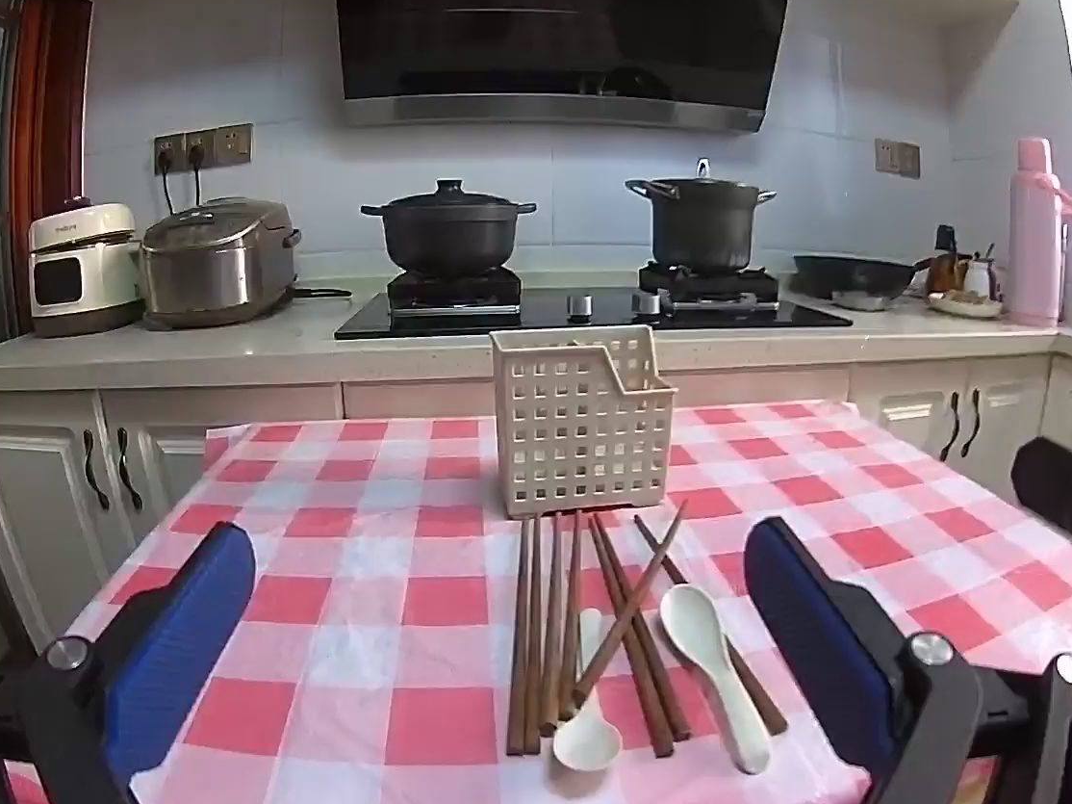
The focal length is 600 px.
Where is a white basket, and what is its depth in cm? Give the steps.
Location: (586, 406)
Edge pixels: (497, 425), (671, 415)
Apparent size = sqrt((671 - 497)**2 + (425 - 415)**2) = 174 px
True size ~ 14.7 cm
Distance from the camera = focal length * true size / apparent size = 600 * 14.7 / 174 = 50.7 cm
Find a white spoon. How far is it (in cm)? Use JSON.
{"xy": [687, 615], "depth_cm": 33.8}
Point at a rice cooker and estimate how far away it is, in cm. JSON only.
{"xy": [83, 249], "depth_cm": 88.0}
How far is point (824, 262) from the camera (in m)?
1.17
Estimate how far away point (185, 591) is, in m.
0.09
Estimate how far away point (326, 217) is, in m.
1.26
